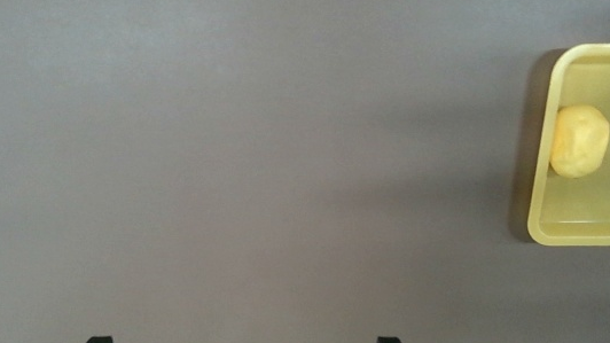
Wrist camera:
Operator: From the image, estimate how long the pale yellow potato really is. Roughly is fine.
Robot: About 9cm.
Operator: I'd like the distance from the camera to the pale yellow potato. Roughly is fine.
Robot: About 55cm.
